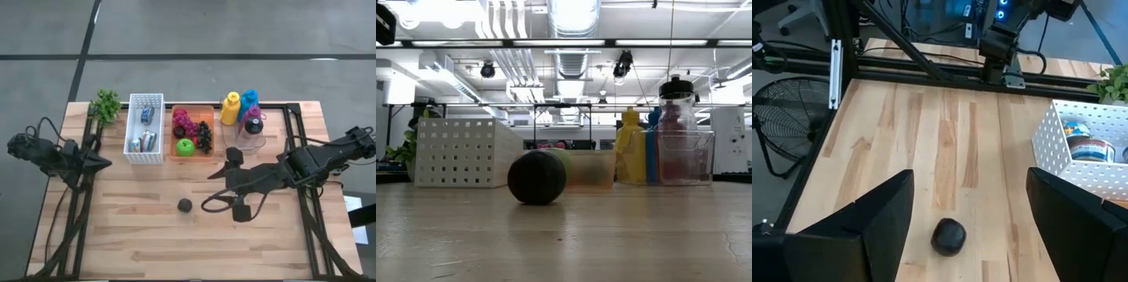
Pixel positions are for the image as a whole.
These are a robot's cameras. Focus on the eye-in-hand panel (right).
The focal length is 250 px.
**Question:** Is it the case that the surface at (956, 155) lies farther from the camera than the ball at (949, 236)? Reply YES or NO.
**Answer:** YES.

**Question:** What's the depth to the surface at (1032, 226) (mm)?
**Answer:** 449 millimetres.

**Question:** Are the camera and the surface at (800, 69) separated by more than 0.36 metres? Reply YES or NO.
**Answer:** YES.

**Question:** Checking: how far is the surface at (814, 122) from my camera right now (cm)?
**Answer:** 117.0 centimetres.

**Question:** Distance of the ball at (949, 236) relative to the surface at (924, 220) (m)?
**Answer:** 0.070 metres.

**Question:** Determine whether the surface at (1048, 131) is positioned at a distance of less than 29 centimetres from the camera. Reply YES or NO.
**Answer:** NO.

